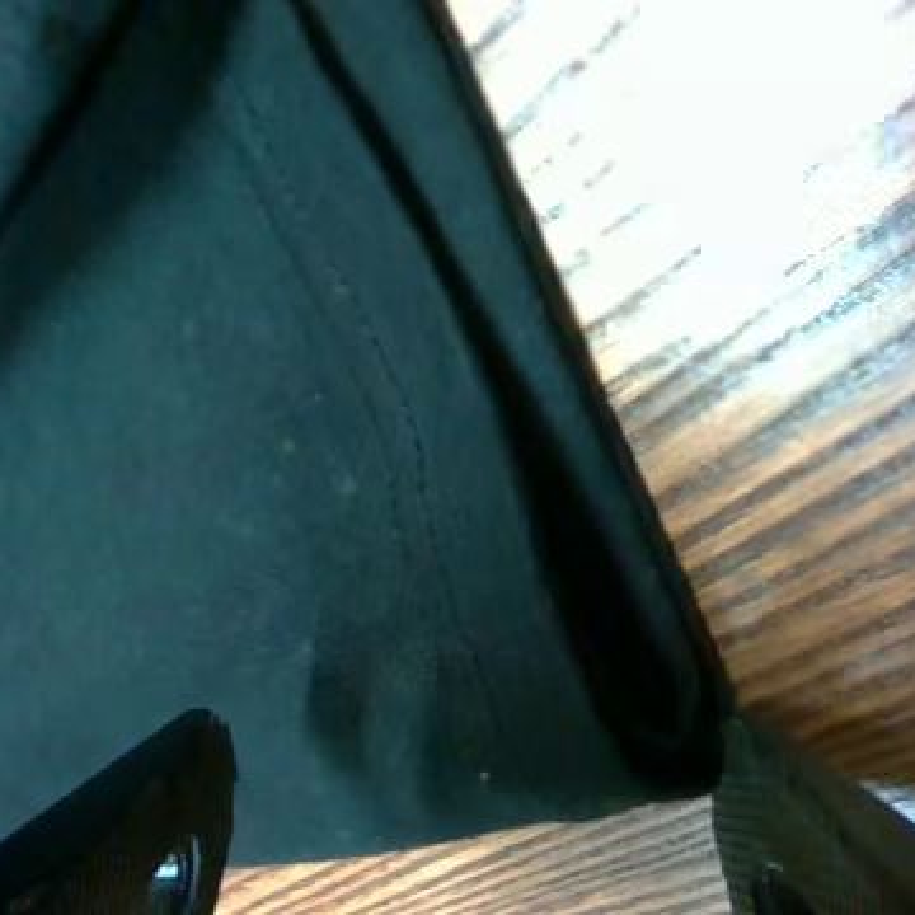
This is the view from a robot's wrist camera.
Operator: How far ahead of the fingertips is the black cloth at (141, 435), measured along the gripper's pointing direction?
Robot: 4.5 cm.
Operator: Tell me how to nudge the arm so it's aiming right at the black cloth at (141, 435).
Robot: Left 5.1 cm and up 2.1 cm.
